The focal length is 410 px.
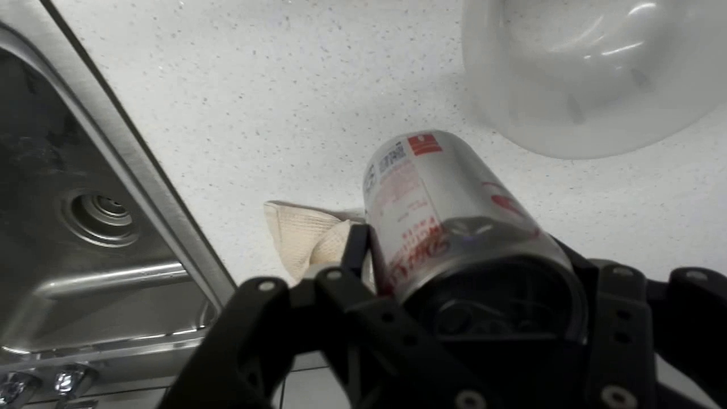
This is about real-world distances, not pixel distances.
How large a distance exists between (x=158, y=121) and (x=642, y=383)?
40.0 cm

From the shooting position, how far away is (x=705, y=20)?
11.39 inches

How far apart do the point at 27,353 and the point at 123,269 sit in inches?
6.85

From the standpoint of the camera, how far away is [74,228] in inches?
25.19

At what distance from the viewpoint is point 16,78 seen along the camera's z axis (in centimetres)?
47.8

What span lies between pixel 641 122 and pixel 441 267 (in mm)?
278

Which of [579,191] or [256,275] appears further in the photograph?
[256,275]

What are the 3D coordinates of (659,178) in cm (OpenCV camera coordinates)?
(30.5, -2.3, 43.3)

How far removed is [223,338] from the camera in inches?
3.73

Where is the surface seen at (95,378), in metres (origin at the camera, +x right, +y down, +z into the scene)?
(-0.429, 0.282, 0.655)

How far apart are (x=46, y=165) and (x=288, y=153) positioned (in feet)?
1.283

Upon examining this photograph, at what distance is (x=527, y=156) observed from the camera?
0.411m

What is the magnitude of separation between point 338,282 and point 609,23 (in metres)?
0.334

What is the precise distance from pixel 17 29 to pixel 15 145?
0.291m

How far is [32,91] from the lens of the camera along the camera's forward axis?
1.603ft

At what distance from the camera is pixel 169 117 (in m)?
0.375

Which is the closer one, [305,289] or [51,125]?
[305,289]

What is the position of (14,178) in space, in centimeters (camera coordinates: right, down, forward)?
(-48.6, -2.9, 57.1)

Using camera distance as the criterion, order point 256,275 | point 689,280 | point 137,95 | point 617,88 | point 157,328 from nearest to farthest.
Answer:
point 689,280 < point 617,88 < point 137,95 < point 256,275 < point 157,328

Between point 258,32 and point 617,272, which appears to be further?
point 258,32

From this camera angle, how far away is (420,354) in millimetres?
80

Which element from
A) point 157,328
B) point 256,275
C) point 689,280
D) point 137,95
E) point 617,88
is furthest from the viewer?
point 157,328

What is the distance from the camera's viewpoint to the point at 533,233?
124 mm
